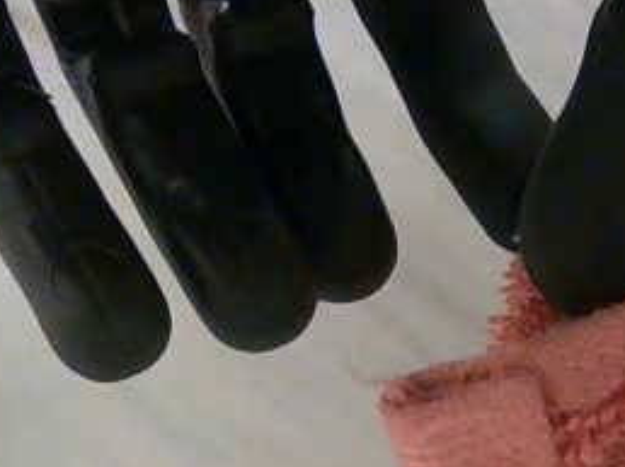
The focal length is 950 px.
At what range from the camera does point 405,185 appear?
57.0cm

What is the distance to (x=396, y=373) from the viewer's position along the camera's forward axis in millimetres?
526

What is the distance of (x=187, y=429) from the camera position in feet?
1.698

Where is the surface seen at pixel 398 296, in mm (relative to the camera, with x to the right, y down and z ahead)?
(49, 37, 543)

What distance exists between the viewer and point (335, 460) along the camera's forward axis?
508 millimetres

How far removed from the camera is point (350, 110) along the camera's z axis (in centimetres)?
59.0

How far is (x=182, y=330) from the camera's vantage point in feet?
1.768

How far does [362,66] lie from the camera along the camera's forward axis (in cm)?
60.2

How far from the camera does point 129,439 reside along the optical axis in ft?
1.694

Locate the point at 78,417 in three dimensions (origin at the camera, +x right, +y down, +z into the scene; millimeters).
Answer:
(-129, 102, 522)

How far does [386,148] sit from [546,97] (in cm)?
10.4

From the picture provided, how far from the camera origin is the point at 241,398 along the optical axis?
1.716ft

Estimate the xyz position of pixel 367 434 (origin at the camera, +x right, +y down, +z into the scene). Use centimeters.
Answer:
(3.0, 11.0, 51.3)
